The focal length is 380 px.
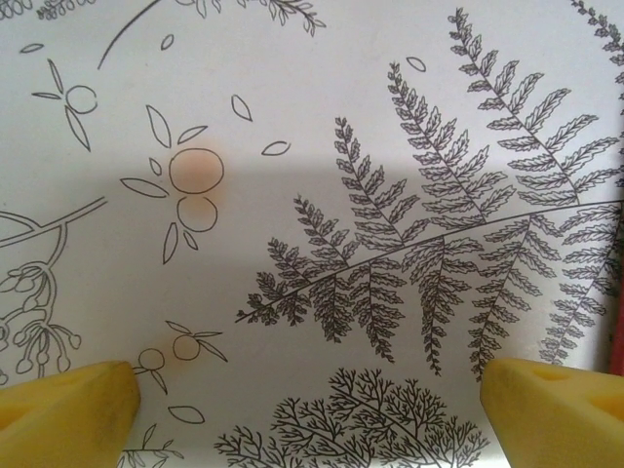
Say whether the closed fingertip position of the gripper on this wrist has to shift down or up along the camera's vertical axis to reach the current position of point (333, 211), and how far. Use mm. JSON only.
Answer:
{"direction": "up", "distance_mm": 40}

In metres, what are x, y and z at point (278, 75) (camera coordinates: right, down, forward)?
(-0.009, -0.037, 0.089)

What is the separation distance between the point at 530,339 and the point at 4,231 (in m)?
0.133

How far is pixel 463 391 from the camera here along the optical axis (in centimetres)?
9.9

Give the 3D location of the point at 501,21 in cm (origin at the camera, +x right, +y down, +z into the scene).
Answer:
(4.5, -5.1, 9.0)

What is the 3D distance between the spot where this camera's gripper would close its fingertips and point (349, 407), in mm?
13

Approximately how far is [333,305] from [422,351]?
2.6 cm

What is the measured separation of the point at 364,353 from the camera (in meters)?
0.097

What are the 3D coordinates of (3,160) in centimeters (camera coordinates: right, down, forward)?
(-7.2, -1.7, 8.7)

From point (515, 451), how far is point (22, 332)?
0.391ft

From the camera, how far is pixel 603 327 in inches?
3.92

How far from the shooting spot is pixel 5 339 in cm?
9.1

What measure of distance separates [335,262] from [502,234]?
1.69 inches

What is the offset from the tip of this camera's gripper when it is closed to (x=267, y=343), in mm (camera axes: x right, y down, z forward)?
(-14, -7, 1)

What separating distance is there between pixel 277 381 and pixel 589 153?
0.320ft

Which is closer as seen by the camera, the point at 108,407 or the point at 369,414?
the point at 108,407

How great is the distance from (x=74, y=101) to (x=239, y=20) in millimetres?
42

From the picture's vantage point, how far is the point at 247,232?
92 mm

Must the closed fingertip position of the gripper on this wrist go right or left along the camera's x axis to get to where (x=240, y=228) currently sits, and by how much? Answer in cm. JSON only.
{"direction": "left", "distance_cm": 2.0}

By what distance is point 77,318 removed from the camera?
0.092 m

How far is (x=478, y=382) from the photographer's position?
0.099m

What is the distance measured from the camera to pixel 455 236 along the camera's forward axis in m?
0.095

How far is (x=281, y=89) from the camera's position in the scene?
0.089 meters
